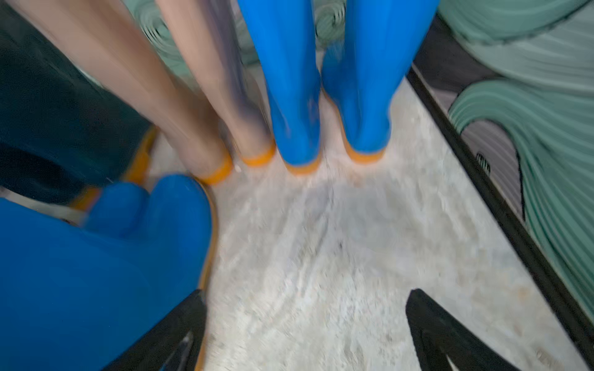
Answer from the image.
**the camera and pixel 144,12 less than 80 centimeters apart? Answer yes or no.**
yes

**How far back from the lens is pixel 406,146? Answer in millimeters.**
roughly 315 millimeters

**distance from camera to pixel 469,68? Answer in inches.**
roughly 13.1 inches

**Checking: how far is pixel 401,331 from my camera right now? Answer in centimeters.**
roughly 21.1 centimeters

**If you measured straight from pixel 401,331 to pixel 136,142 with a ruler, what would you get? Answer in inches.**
roughly 17.6 inches

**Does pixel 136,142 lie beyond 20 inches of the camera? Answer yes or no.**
no

